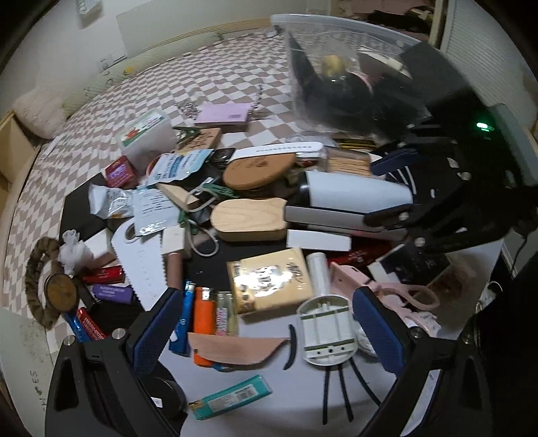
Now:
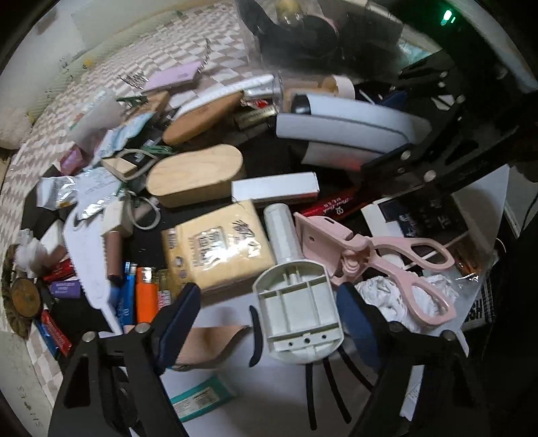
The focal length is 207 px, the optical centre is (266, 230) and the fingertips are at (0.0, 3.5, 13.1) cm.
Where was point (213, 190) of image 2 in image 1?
[269, 234]
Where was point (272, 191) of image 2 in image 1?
[318, 243]
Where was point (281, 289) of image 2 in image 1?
[316, 314]
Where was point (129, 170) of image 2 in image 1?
[192, 202]
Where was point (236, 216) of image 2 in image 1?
[290, 259]
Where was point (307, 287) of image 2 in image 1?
[334, 313]
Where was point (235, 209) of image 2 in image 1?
[289, 253]
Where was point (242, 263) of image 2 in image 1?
[291, 293]
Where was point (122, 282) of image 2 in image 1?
[182, 297]
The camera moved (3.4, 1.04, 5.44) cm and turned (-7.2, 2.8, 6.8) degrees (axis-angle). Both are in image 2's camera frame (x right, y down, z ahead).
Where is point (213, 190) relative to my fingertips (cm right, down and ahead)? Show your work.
Match in image 1: (269, 234)
Lens distortion: small
Corrected for the turn = (269, 234) rotated by (7.2, -2.8, -6.8) degrees = (258, 208)
Disparity in x = 258 - 213 = 45 px
Pixels from centre = 258 - 266 = -8 px
Depth = (focal length * move right - pixels from centre * move ahead) / disparity = (207 * 3.4 - (-8) * 5.44) / 45 = (703.8 - (-43.52)) / 45 = 747.32 / 45 = 16.6 cm
Right of the camera: about -4.4 cm
Down from the camera: about -3.3 cm
From the fingertips = (right, down, depth) - fingertips = (-4.4, -3.3, 16.6) - (0.0, 3.5, 13.1) = (-4.4, -6.8, 3.5) cm
Would closing now pinch that exact spot? no
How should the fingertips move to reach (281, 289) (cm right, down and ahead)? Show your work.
Match in image 1: (316, 314)
Lens distortion: too large to triangulate
Depth by eye: about 12.7 cm
Right of the camera: about 1.0 cm
Down from the camera: about 3.8 cm
From the fingertips = (right, down, depth) - fingertips = (1.0, 3.8, 12.7) - (0.0, 3.5, 13.1) = (1.0, 0.3, -0.4) cm
Would closing now pinch that exact spot? yes
